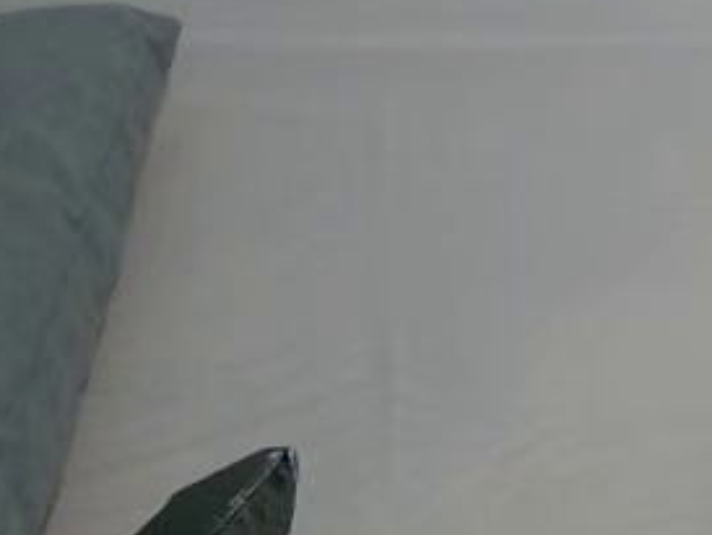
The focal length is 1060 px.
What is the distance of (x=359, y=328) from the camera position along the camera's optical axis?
0.508 m

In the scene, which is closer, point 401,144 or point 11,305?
point 11,305

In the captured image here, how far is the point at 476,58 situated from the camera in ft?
2.164

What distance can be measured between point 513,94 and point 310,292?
0.187m

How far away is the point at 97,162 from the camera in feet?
1.739

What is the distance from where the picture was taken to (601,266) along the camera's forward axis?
0.502 m

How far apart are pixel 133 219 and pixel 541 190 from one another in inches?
8.90

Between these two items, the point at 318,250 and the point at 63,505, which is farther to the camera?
the point at 318,250

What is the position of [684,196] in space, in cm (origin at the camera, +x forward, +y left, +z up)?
(52.6, -17.1, 3.8)

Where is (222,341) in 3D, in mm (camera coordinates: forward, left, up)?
(523, 63, -37)

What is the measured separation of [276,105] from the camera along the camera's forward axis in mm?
662

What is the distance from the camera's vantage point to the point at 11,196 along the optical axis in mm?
485

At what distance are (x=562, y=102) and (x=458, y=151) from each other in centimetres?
7.2

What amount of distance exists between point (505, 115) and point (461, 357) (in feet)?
0.613

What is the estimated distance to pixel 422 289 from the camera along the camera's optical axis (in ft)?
1.698

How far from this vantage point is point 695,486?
0.399 m

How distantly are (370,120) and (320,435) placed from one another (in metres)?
0.232

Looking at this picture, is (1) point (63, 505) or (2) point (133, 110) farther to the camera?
(2) point (133, 110)

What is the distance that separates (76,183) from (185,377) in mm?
102

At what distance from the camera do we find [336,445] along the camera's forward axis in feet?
1.508

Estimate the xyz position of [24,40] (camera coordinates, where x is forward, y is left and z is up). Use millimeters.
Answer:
(588, 169, 117)
